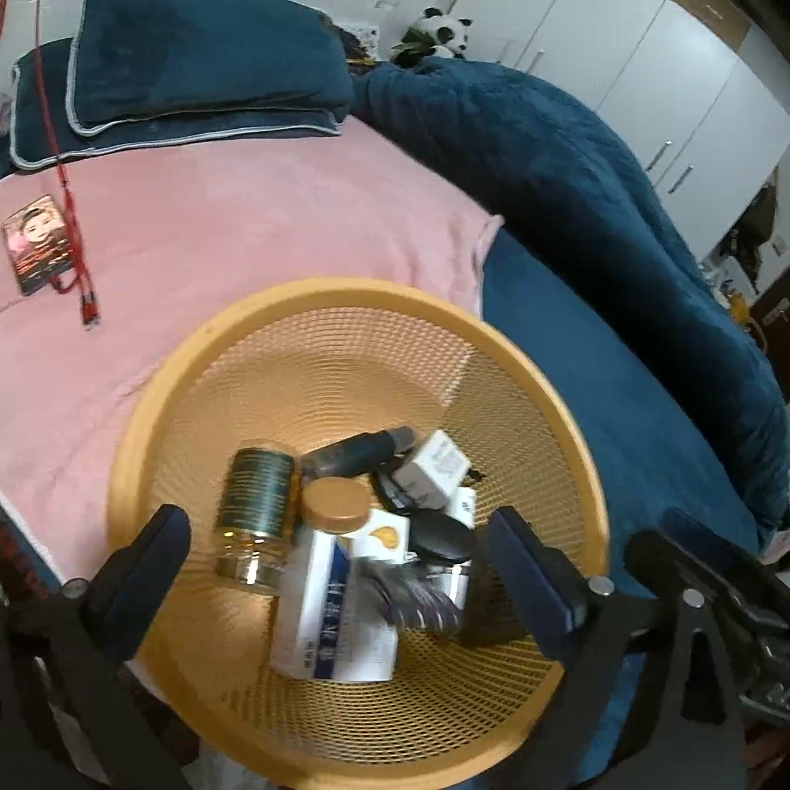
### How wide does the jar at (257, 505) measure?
Approximately 4.0 cm

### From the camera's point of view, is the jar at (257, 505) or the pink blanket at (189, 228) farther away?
The pink blanket

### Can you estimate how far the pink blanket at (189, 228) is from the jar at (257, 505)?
Approximately 30.2 cm

